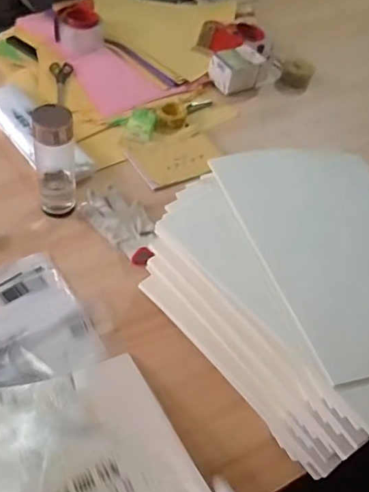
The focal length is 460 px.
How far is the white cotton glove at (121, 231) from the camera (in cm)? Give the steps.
Edge pixels: (87, 191), (153, 254)
Real size ≈ 16.3 cm
Size in pixels = sqrt((153 - 87)^2 + (254 - 191)^2) = 91 px
Distance from the camera = focal length * real size / size in pixels = 460 * 16.3 / 91 = 82.4 cm
